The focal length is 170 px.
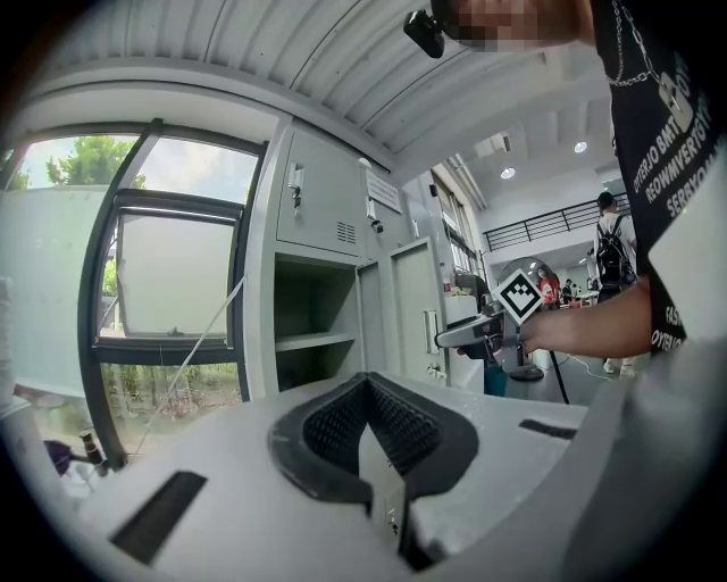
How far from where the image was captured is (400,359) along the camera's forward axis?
0.384 m

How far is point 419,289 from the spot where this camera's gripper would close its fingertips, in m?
0.289

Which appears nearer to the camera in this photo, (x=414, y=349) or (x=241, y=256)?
(x=414, y=349)

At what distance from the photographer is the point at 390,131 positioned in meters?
1.344

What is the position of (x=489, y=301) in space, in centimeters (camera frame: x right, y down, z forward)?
(22.6, 2.3, 27.4)

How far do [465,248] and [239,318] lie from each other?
16.760ft

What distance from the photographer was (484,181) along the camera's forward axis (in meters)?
4.974

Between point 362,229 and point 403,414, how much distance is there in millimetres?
567

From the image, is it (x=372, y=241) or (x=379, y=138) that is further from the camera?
(x=379, y=138)

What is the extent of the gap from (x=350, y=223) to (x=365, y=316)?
0.302 meters

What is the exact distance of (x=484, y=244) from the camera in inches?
220.53

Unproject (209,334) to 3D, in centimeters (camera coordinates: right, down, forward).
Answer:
(-86.8, 25.4, 74.8)

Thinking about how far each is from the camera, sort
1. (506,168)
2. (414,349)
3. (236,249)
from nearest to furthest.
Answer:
(414,349), (236,249), (506,168)

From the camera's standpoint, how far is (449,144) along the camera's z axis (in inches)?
49.35

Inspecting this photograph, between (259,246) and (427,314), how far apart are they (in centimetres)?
42.5

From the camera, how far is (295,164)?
1.403ft

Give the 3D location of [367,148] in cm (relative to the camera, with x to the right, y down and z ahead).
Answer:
(2.2, -132.1, 134.2)

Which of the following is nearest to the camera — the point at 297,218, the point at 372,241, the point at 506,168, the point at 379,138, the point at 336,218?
the point at 297,218

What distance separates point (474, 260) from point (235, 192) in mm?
5955

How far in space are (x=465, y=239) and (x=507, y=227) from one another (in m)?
2.298

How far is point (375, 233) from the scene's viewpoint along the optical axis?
61.1 centimetres

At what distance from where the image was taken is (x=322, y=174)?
48.7cm

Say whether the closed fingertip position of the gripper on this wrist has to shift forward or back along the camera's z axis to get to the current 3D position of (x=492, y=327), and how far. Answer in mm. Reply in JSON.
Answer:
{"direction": "forward", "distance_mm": 131}

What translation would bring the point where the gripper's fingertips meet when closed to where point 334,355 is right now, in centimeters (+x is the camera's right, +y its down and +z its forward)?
(-12.6, 20.2, 52.3)

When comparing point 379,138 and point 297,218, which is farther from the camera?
point 379,138

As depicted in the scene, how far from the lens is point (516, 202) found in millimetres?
4517

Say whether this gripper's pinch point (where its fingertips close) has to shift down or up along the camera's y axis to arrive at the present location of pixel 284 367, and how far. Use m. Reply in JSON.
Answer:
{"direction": "down", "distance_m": 0.299}
